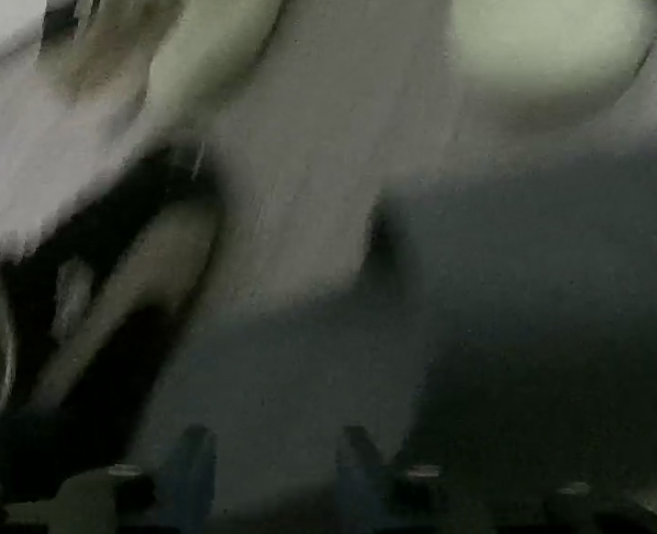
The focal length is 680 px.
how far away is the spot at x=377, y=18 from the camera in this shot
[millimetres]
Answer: 406 millimeters.
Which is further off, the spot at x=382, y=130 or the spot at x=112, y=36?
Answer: The spot at x=112, y=36.
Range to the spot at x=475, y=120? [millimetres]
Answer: 310 millimeters.
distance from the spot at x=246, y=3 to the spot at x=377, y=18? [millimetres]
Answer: 108 millimeters.
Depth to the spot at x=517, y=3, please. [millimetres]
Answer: 292 millimeters.
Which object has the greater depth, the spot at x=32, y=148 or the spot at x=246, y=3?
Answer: The spot at x=32, y=148.
